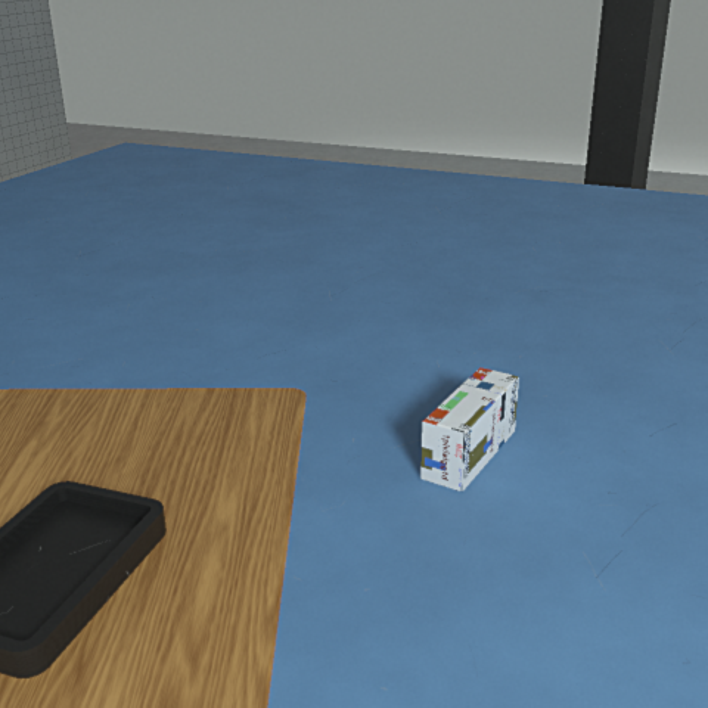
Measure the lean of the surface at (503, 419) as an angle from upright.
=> Approximately 0 degrees.
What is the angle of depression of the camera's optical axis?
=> Approximately 25 degrees.
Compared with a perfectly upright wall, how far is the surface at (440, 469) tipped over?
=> Approximately 0 degrees.
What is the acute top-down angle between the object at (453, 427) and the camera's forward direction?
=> Approximately 32 degrees.
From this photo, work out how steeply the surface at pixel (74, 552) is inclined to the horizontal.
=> Approximately 0 degrees.
